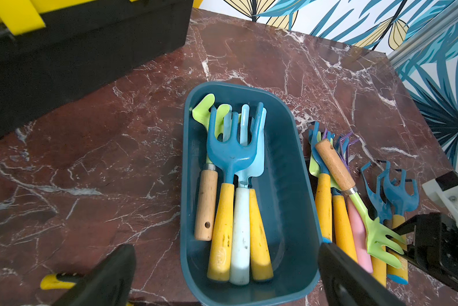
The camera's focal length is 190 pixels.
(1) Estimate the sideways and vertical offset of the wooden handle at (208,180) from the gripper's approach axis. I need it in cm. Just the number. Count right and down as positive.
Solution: [-2.3, 6.8]
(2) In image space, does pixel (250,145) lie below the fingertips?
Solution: no
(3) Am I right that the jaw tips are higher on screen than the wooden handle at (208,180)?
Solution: no
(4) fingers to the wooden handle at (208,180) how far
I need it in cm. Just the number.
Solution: 15.9
